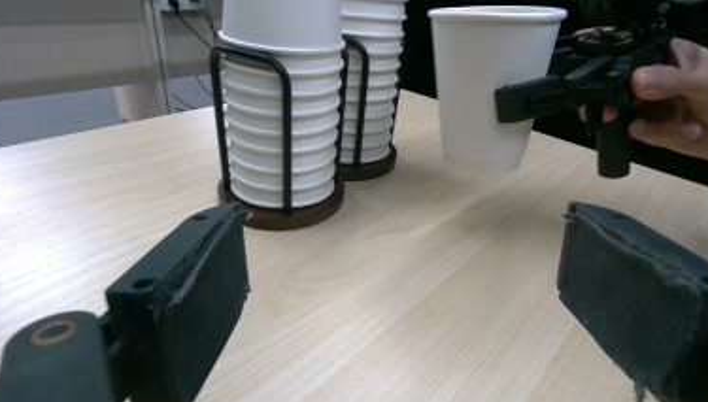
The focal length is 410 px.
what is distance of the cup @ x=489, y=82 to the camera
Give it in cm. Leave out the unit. 26.0
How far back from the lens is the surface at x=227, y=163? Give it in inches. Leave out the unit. 12.8
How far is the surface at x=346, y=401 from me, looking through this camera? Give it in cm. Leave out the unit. 20.3
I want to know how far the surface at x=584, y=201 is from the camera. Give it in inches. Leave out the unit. 15.0
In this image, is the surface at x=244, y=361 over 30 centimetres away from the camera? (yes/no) No
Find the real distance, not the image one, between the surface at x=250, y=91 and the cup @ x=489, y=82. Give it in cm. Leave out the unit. 15.8
